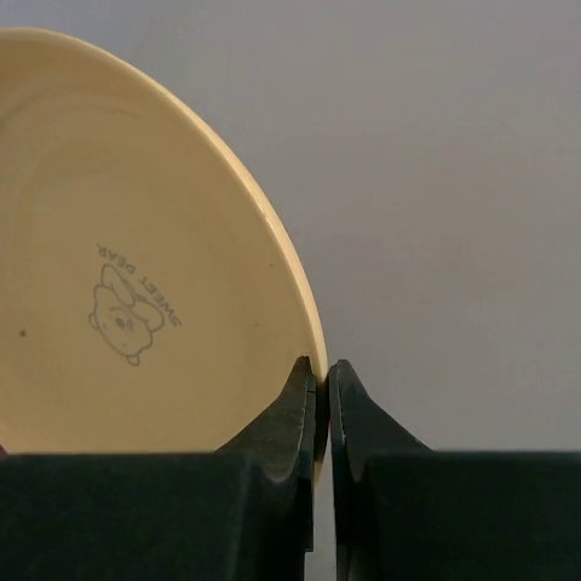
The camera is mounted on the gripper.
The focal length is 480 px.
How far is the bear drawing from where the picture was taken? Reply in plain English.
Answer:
Around 0.179 m.
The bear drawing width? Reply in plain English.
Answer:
Somewhere near 0.030 m.
